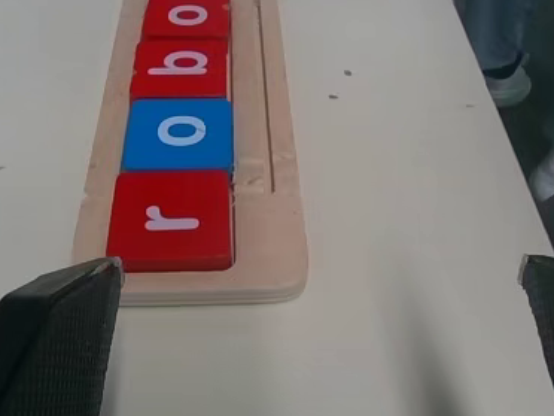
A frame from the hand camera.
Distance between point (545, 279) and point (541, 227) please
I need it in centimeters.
10.6
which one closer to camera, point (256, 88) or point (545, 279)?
point (545, 279)
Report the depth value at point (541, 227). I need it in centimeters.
19.2
